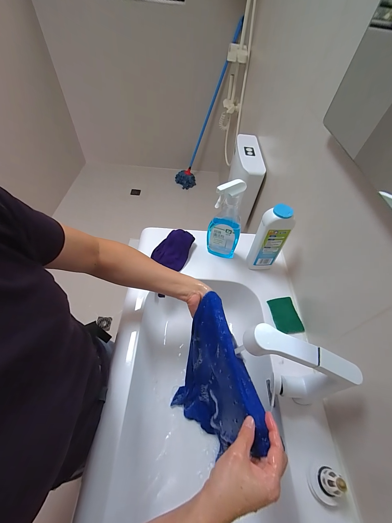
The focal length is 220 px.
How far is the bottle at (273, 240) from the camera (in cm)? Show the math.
Endpoints: (286, 204), (254, 269)
Physical span ≈ 20.3 cm
Span in the image = √((286 − 254)² + (269 − 204)²) = 72 px
Depth = focal length × physical span / span in the image = 220 × 20.3 / 72 = 62.0 cm
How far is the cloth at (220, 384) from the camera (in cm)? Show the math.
Endpoints: (203, 297), (266, 456)
Physical span ≈ 38.6 cm
Span in the image = √((266 − 203)² + (456 − 297)²) = 171 px
Depth = focal length × physical span / span in the image = 220 × 38.6 / 171 = 49.7 cm
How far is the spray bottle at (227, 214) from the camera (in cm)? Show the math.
Endpoints: (236, 179), (218, 256)
Physical span ≈ 22.6 cm
Span in the image = √((236 − 218)² + (256 − 179)²) = 79 px
Depth = focal length × physical span / span in the image = 220 × 22.6 / 79 = 62.9 cm
